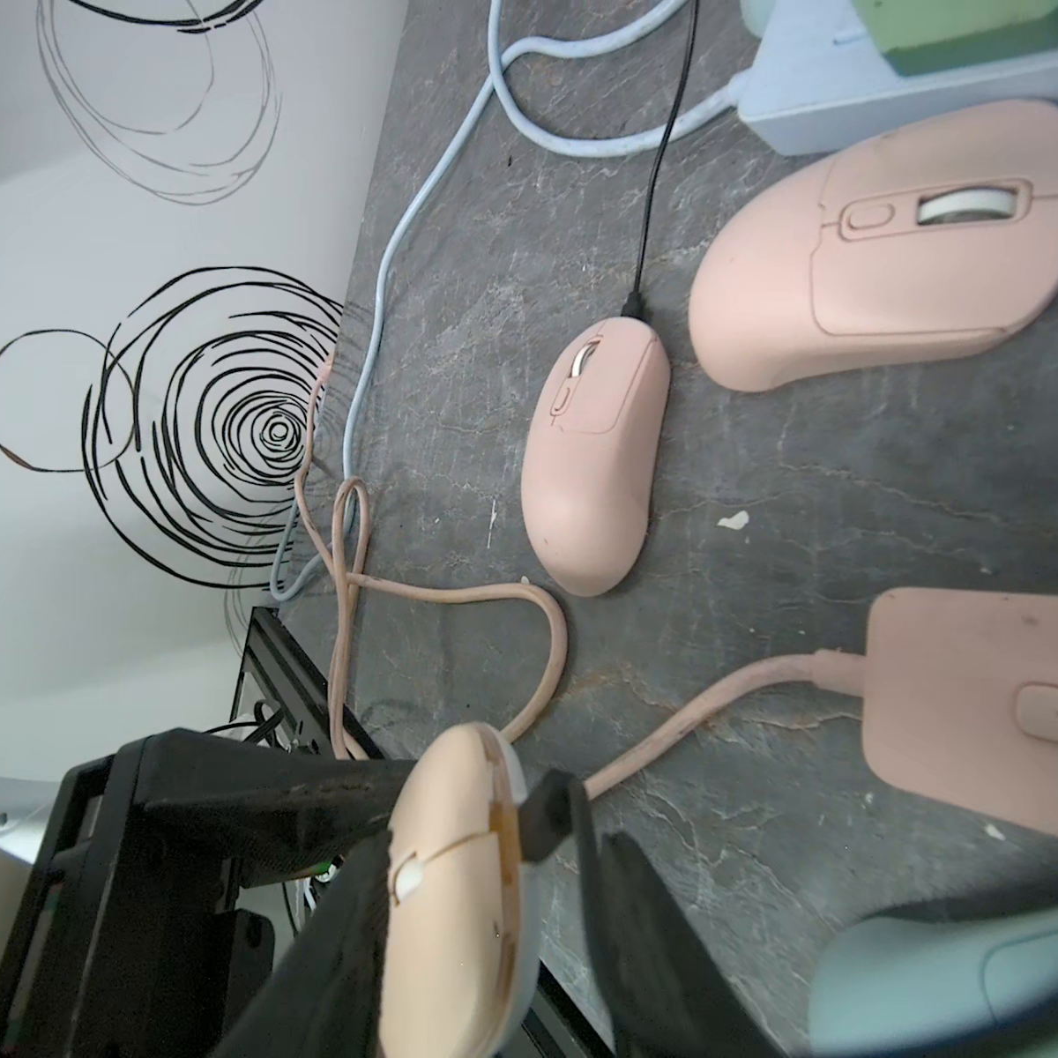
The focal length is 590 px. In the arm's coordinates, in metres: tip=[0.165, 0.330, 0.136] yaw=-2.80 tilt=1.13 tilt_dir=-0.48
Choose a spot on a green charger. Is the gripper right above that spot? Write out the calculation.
Green charger: at (927, 34)
Spot straight below the gripper: (531, 857)
Offset right in the image ≈ 0.056 m
Offset up in the image ≈ 0.166 m
Image right, in the arm's axes = (cos(yaw), sin(yaw)) = (cos(-2.80), sin(-2.80)) = (-0.942, -0.335)
Image up, in the arm's axes = (-sin(yaw), cos(yaw)) = (0.335, -0.942)
Move = offset right × image right + offset up × image up = 0.056 × (-0.942, -0.335) + 0.166 × (0.335, -0.942) = (0.003, -0.175) m
Target = tip + move = (0.165, 0.330) + (0.003, -0.175) = (0.168, 0.155) m
Distance to move = √(0.003² + (-0.175)²) = 0.175 m
Lined up (within 0.02 m)? 0.175 ≥ 0.02, so no
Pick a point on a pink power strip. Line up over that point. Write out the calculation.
Pink power strip: at (1033, 699)
Spot straight below the gripper: (531, 857)
Offset right in the image ≈ 0.047 m
Offset up in the image ≈ 0.024 m
Image right, in the arm's axes = (cos(yaw), sin(yaw)) = (cos(-2.80), sin(-2.80)) = (-0.942, -0.335)
Image up, in the arm's axes = (-sin(yaw), cos(yaw)) = (0.335, -0.942)
Move = offset right × image right + offset up × image up = 0.047 × (-0.942, -0.335) + 0.024 × (0.335, -0.942) = (-0.036, -0.038) m
Target = tip + move = (0.165, 0.330) + (-0.036, -0.038) = (0.129, 0.292) m
Distance to move = √((-0.036)² + (-0.038)²) = 0.052 m
Lined up to begin with (within 0.02 m)? 0.052 ≥ 0.02, so no
